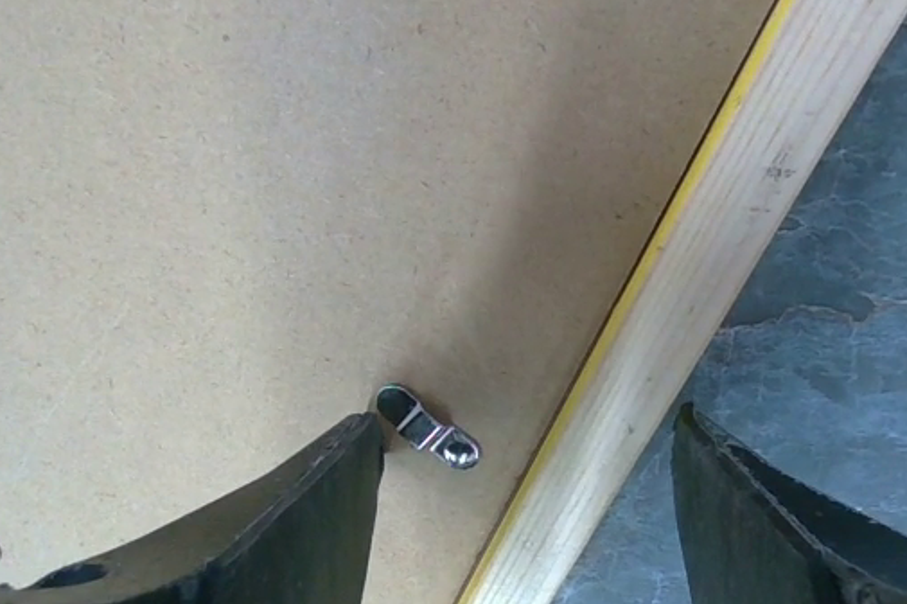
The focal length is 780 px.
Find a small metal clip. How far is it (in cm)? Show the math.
Position in the image: (439, 437)
Edges: (377, 393), (474, 465)
Span in the image = √((474 - 377)² + (465 - 393)²) = 121 px
Real span ≈ 2.5 cm
Depth = focal length · real span / span in the image = 780 · 2.5 / 121 = 16.1 cm
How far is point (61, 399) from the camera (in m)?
0.165
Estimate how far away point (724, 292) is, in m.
0.135
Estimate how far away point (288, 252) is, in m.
0.141
